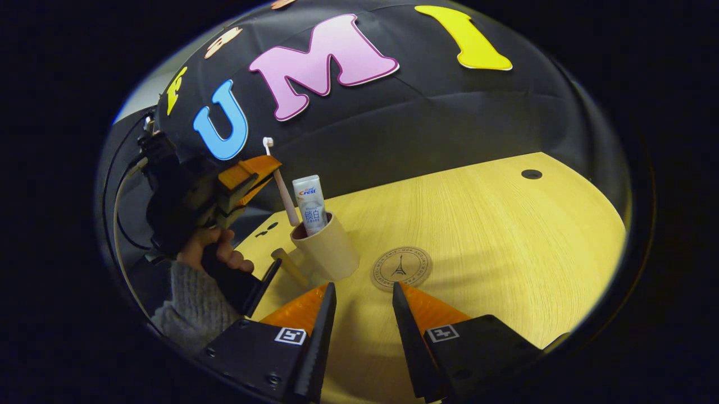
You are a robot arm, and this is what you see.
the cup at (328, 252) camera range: 23.4 cm
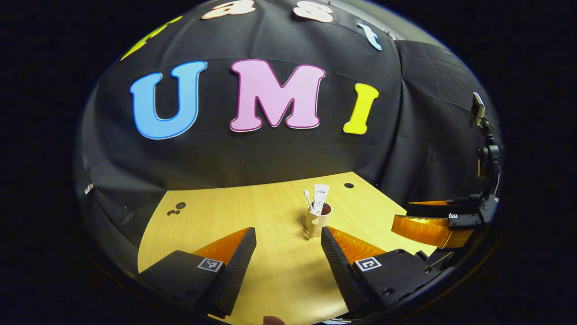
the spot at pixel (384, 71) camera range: 51.7 cm
